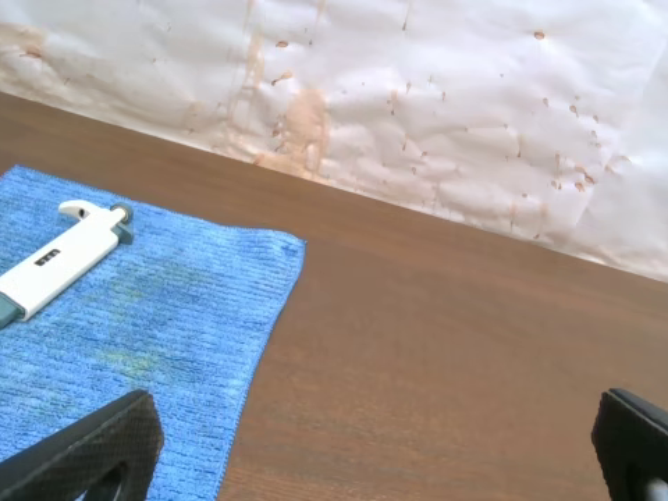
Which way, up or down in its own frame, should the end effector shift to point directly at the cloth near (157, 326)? Go down.
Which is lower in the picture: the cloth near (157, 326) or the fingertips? In the picture, the fingertips appear lower than the cloth near (157, 326).
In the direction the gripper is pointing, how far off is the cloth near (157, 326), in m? The cloth near (157, 326): 0.184 meters.
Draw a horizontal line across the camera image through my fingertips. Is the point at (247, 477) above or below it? In the camera image, the point at (247, 477) is below the fingertips.
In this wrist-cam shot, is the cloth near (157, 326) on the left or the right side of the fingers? Should be left.
